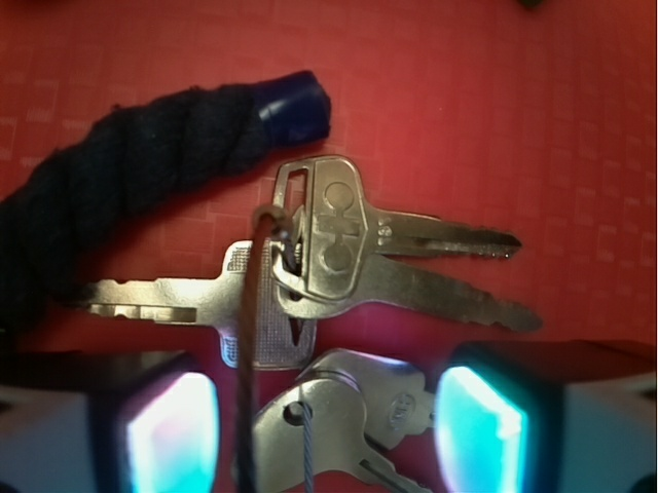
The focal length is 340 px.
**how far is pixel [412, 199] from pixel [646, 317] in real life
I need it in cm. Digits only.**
7.5

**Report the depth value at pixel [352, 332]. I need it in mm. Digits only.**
71

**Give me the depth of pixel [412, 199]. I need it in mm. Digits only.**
72

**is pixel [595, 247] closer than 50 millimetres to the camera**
Nope.

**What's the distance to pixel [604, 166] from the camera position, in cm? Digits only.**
7.9

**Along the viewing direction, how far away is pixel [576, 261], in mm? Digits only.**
78

